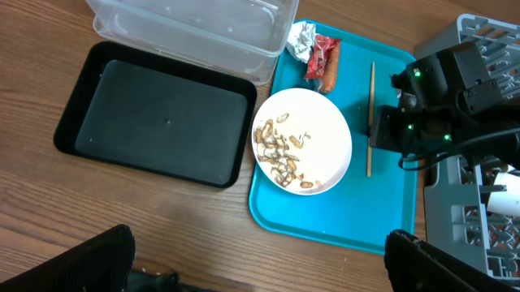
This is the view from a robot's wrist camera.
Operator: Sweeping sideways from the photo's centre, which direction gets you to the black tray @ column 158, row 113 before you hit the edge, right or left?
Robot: left
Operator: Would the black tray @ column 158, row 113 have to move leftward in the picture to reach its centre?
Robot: no
